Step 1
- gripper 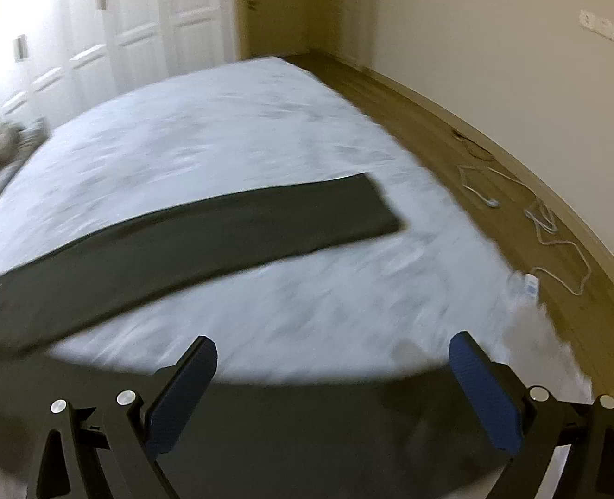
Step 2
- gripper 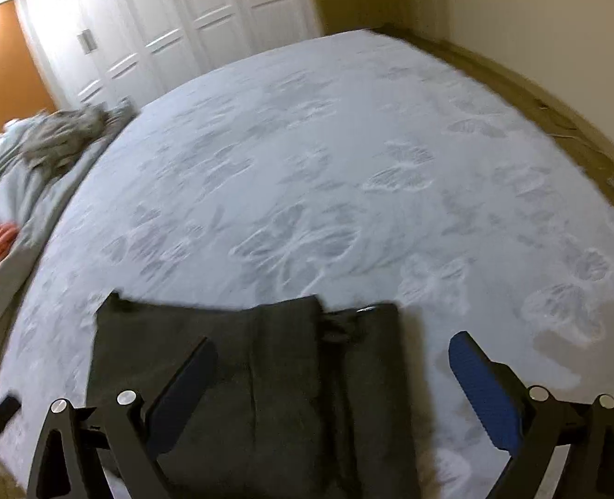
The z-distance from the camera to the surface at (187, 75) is 67 inches.
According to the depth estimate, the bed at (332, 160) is 15 inches from the camera.
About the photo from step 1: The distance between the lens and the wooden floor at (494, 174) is 48 inches.
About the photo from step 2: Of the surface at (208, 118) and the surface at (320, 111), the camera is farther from the surface at (208, 118).
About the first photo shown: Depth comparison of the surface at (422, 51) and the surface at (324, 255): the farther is the surface at (422, 51).
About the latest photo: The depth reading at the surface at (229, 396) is 8 inches.
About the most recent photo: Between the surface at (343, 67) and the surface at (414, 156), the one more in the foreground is the surface at (414, 156).
